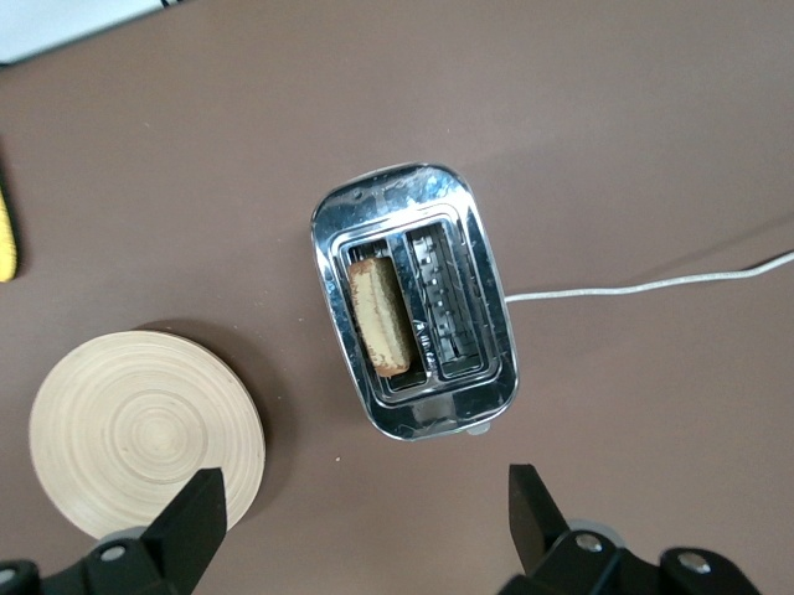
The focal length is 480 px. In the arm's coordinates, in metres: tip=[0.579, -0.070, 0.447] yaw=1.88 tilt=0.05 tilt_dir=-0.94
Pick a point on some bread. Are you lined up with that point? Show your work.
Bread: at (379, 316)
Spot straight below the gripper: (398, 326)
Error right in the image ≈ -0.014 m
Error up in the image ≈ 0.015 m
Image right, in the arm's axes = (cos(yaw), sin(yaw)) = (cos(1.88), sin(1.88)) = (-0.304, 0.953)
Image up, in the arm's axes = (-sin(yaw), cos(yaw)) = (-0.953, -0.304)
Move = error right · image right + error up · image up = -0.014 · (-0.304, 0.953) + 0.015 · (-0.953, -0.304) = (-0.010, -0.018) m
Goal = tip + move = (0.579, -0.070) + (-0.010, -0.018) = (0.569, -0.088) m
Distance to move = √((-0.010)² + (-0.018)²) = 0.021 m
Lined up (within 0.02 m)? 0.021 ≥ 0.02, so no
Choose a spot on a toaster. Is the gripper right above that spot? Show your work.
Toaster: at (486, 329)
Spot straight below the gripper: (398, 326)
Error right in the image ≈ 0.080 m
Error up in the image ≈ -0.005 m
Image right, in the arm's axes = (cos(yaw), sin(yaw)) = (cos(1.88), sin(1.88)) = (-0.304, 0.953)
Image up, in the arm's axes = (-sin(yaw), cos(yaw)) = (-0.953, -0.304)
Move = error right · image right + error up · image up = 0.080 · (-0.304, 0.953) + (-0.005) · (-0.953, -0.304) = (-0.020, 0.078) m
Goal = tip + move = (0.579, -0.070) + (-0.020, 0.078) = (0.559, 0.008) m
Distance to move = √((-0.020)² + 0.078²) = 0.081 m
Lined up (within 0.02 m)? 0.081 ≥ 0.02, so no
